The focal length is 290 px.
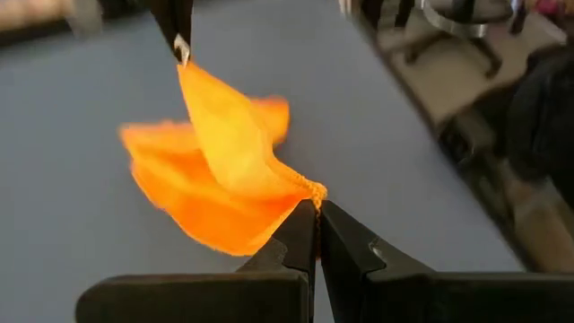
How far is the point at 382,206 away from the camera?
0.35m

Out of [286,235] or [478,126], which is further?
[478,126]

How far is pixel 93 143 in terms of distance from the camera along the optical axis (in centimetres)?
41.4

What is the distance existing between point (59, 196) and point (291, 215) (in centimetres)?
41.6

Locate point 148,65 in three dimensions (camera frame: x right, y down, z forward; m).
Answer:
(-0.239, -0.168, 0.489)

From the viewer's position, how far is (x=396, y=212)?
341mm

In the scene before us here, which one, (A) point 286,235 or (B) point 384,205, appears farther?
(B) point 384,205

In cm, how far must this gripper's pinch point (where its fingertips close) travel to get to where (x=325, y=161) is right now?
27.8

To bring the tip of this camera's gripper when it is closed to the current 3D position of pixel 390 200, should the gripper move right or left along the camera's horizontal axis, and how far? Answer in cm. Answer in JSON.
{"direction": "right", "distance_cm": 11.2}

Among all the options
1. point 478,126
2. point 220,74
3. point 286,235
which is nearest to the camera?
point 286,235

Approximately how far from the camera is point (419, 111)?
0.42 m

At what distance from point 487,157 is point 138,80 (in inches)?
20.22

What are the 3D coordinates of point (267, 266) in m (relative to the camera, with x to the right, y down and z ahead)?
(-0.005, 0.021, 0.061)

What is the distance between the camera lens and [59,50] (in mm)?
521

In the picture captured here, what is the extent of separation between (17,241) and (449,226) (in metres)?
0.51

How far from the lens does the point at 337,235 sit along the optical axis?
76mm

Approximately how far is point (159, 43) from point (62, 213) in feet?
1.06

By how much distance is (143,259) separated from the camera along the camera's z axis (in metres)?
0.33

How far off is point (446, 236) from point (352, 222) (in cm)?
29.0

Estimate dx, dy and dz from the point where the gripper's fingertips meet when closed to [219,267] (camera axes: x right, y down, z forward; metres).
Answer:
(-0.088, 0.095, 0.210)

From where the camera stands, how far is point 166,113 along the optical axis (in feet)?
1.42

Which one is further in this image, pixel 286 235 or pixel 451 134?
pixel 451 134

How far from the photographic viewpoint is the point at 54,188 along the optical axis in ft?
1.25

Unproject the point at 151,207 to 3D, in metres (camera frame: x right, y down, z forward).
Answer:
(-0.173, 0.054, 0.361)

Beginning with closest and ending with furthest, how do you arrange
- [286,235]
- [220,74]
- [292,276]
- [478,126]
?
[292,276], [286,235], [478,126], [220,74]

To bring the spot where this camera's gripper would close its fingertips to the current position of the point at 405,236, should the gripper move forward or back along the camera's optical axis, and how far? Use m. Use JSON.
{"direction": "forward", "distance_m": 0.216}

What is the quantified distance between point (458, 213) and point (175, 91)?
430mm
